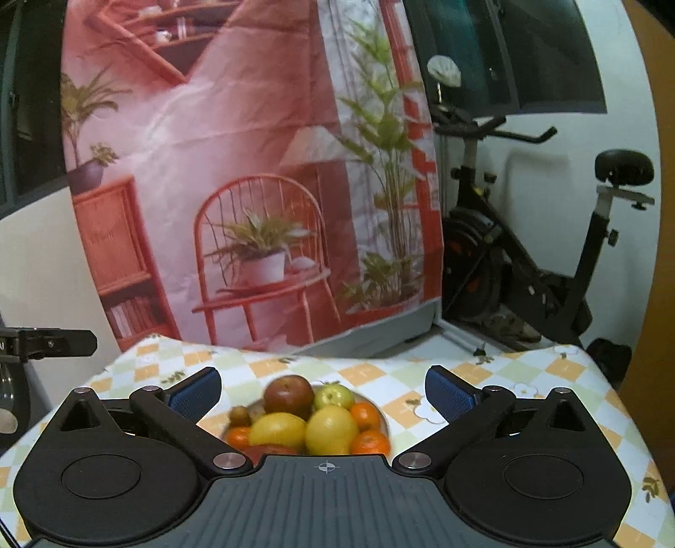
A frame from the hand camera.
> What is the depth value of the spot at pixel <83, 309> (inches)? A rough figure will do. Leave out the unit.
40
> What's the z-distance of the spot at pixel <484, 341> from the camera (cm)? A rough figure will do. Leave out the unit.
121
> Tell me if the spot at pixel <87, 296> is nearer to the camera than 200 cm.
yes
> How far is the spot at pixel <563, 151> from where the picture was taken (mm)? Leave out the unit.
864
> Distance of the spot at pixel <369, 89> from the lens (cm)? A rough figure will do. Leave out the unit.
92
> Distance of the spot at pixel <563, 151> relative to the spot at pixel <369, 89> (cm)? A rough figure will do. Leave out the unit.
80
